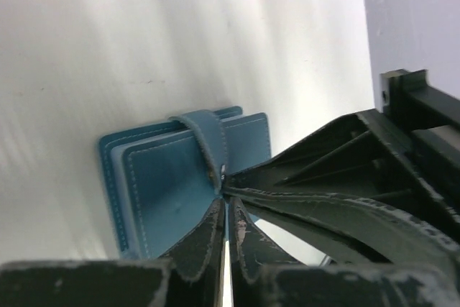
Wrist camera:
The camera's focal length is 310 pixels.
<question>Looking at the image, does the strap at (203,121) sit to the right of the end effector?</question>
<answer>Nope.</answer>
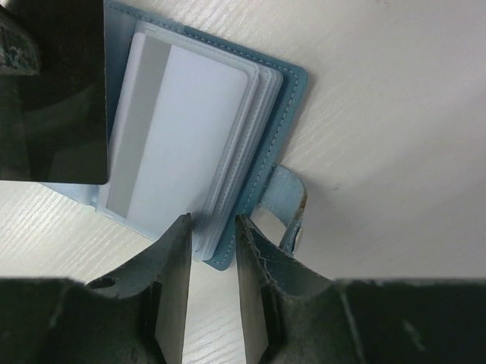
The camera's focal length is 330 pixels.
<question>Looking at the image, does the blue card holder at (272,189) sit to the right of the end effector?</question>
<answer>Yep.</answer>
